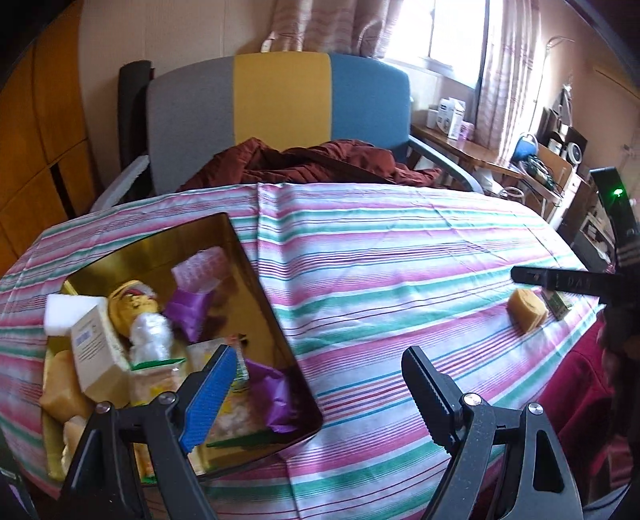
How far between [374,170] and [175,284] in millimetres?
530

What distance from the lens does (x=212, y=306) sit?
0.839ft

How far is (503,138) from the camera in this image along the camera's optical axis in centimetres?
100.7

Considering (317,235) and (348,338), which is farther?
(317,235)

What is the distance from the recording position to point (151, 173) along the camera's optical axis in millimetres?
770

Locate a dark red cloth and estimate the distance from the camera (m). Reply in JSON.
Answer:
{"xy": [312, 164], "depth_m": 0.550}

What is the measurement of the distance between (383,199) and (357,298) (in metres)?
0.263

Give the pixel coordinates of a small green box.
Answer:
(557,306)

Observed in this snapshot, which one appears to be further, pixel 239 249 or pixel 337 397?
pixel 239 249

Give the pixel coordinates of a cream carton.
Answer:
(96, 352)

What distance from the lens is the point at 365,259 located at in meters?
0.326

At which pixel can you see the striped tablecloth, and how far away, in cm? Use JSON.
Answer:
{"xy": [399, 248], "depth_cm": 35.3}

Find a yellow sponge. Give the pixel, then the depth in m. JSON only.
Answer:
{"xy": [527, 311], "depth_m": 0.246}

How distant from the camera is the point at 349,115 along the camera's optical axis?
81.3 centimetres

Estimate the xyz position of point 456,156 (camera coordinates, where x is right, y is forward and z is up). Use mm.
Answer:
(625, 884, 561)

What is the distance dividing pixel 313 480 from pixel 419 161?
1.509 m

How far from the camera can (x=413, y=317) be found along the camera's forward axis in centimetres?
26.4

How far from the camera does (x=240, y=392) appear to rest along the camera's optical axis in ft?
0.562

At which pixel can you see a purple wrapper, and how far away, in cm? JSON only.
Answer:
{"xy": [188, 308], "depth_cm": 21.7}

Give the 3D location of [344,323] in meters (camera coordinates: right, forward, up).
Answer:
(0.027, 0.253, -0.045)

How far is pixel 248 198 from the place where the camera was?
0.417m

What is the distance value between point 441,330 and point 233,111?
0.948 metres

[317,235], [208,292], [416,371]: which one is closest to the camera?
[416,371]
